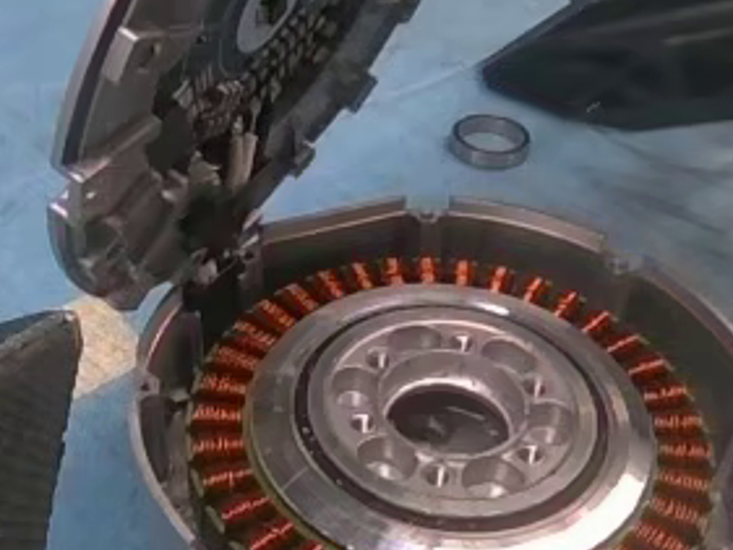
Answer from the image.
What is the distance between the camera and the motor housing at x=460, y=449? About 15.6 cm
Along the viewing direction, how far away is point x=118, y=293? About 13.6 cm
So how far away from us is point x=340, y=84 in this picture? About 17.3 cm
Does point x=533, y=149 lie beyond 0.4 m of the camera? No
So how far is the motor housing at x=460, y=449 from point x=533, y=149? About 12.8 cm
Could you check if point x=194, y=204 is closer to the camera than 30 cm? Yes
